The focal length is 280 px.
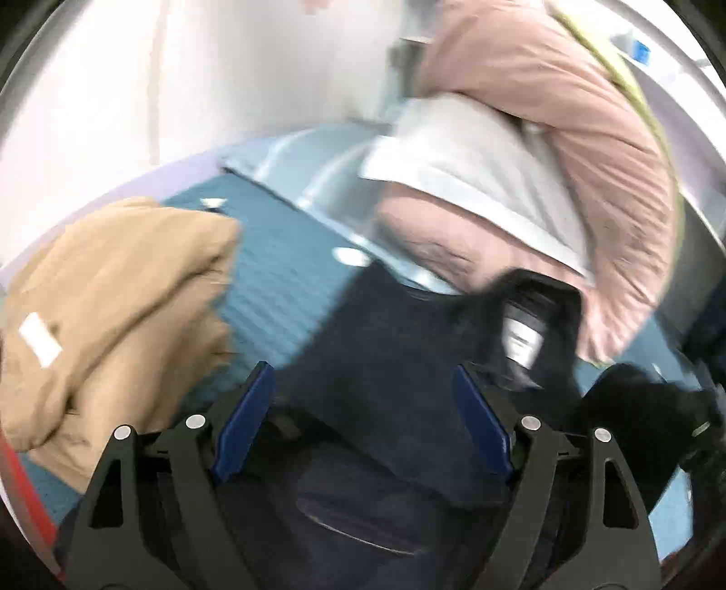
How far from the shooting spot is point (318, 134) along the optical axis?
1.439 ft

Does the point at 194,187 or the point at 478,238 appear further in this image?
the point at 194,187

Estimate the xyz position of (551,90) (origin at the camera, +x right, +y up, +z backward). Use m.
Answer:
(0.220, 0.232, -0.201)

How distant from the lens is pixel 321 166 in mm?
396

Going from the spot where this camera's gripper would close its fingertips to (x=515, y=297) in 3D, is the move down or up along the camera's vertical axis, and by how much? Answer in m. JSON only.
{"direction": "up", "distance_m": 0.029}

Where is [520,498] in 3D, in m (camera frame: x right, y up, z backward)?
(0.035, -0.046, -0.042)

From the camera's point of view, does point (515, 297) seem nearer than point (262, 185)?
Yes

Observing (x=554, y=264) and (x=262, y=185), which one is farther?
(x=262, y=185)

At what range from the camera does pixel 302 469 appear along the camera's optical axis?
6.22 inches

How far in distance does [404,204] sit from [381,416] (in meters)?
0.24

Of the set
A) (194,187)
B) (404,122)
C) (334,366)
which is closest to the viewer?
(334,366)

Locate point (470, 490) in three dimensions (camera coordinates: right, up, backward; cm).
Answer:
(8.5, -15.2, -16.3)

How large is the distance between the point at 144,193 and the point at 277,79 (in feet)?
0.97

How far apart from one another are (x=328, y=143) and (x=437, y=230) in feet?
0.82

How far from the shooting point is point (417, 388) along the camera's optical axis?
0.726ft

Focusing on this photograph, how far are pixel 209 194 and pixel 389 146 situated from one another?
0.930 ft

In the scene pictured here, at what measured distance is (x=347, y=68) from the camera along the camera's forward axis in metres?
0.49

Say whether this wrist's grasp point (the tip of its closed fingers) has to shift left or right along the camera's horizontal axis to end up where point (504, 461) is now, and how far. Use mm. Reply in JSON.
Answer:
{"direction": "right", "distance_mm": 39}

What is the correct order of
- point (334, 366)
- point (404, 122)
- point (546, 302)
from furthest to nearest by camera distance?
point (404, 122) > point (546, 302) > point (334, 366)

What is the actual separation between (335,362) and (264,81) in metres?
0.46

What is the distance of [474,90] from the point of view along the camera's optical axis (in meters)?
0.28

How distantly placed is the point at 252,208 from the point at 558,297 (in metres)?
0.43

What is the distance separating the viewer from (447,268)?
352 mm

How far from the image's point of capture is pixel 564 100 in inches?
7.75

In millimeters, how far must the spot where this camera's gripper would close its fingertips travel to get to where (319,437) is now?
85

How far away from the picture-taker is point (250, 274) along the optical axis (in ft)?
1.06

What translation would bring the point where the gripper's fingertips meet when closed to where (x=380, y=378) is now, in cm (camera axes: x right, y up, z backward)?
(1.6, -3.4, -8.7)
